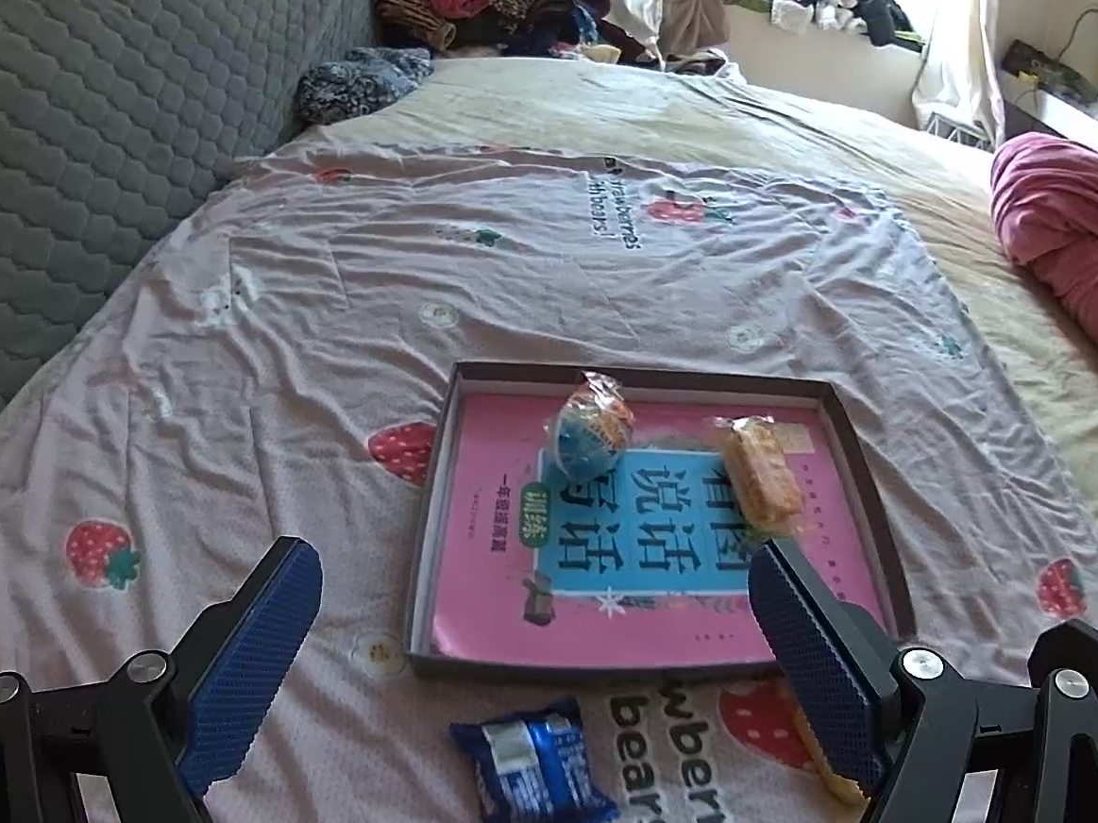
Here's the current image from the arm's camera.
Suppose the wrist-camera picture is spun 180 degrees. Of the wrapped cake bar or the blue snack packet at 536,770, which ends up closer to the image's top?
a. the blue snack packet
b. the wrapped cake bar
a
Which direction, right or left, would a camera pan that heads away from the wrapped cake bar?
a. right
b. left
b
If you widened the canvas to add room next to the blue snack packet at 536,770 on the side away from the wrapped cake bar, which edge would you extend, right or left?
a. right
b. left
b
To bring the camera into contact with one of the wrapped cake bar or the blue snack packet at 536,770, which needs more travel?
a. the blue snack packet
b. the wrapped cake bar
b
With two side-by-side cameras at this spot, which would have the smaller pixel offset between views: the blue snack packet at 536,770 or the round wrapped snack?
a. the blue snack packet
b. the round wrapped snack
b
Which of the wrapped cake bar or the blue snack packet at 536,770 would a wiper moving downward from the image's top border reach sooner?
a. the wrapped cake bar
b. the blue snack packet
a
